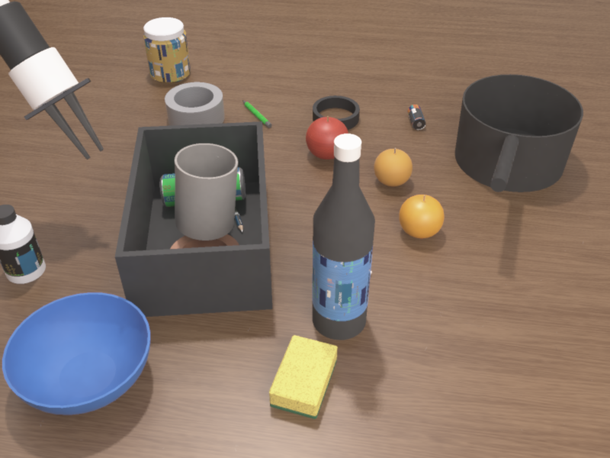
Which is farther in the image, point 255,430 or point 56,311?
point 56,311

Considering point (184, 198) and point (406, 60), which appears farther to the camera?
point (406, 60)

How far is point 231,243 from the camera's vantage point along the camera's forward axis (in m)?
1.034

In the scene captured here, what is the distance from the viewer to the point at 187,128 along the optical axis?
1099 mm

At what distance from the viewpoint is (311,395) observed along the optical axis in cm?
82.6

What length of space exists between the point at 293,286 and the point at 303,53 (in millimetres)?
716

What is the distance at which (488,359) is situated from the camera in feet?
2.970

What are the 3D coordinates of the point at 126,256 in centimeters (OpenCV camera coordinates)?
(-23.1, 3.5, 88.1)

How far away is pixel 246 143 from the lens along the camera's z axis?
1.128 m

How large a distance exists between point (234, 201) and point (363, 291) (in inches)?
9.93

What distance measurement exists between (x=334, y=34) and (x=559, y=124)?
601 mm

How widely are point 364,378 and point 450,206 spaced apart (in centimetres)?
38.2

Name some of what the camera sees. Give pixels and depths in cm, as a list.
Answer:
- bottle (342, 248): 81.4 cm
- bowl (77, 353): 90.8 cm

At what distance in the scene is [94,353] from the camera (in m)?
0.909

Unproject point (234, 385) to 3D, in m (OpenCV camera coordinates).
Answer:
(-0.091, 0.201, 0.877)

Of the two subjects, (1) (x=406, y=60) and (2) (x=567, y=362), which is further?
(1) (x=406, y=60)

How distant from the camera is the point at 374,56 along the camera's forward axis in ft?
4.989

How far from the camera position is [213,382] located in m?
0.879
